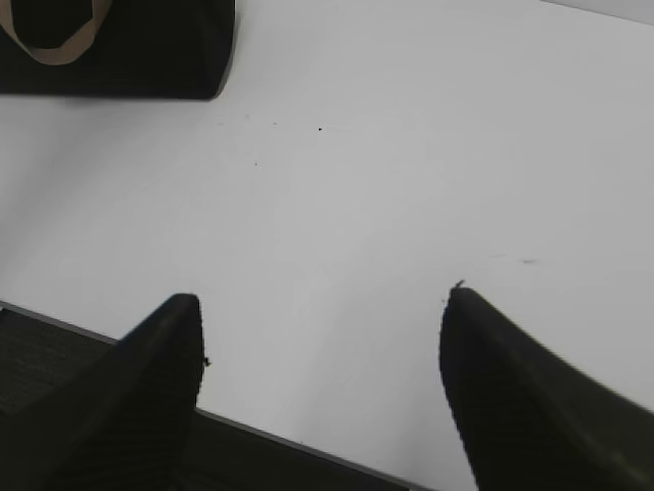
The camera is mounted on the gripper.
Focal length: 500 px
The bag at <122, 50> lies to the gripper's left.
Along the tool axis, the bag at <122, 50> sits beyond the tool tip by 15 in.
